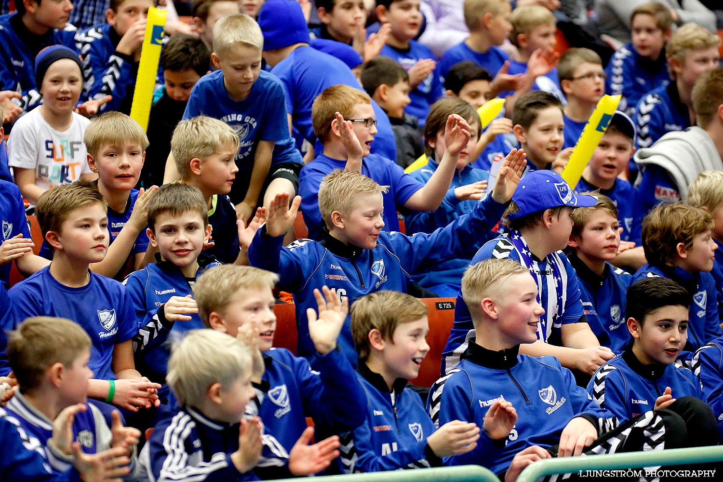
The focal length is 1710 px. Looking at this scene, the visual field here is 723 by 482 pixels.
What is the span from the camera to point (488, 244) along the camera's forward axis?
26.2 feet

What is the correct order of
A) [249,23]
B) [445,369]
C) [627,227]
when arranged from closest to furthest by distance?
[445,369], [249,23], [627,227]

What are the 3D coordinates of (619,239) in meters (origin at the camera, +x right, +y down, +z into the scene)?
(1.45, -0.01, 9.61)

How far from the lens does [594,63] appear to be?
43.5 feet

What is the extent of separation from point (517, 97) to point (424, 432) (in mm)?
7628

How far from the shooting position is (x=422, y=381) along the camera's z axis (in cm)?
824

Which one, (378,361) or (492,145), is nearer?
(378,361)

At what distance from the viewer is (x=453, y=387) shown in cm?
658

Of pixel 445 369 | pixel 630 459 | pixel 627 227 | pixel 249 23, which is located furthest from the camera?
pixel 627 227

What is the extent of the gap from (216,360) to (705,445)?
210 centimetres

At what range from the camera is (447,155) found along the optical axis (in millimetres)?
8430

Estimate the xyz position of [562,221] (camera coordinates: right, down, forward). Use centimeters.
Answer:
(94, -9, 796)

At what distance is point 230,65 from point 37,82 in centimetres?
128

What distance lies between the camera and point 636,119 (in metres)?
14.6

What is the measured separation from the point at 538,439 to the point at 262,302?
132 cm

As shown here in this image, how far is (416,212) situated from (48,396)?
15.7ft

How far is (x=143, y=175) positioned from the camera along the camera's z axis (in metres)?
10.2

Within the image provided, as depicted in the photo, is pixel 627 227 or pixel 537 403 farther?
pixel 627 227

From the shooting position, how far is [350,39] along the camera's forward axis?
1324 centimetres

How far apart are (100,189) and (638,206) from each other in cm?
449

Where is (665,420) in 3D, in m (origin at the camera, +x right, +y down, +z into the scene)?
(1.11, 0.66, 6.25)

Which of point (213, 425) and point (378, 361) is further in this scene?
point (378, 361)

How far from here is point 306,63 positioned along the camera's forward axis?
36.4ft
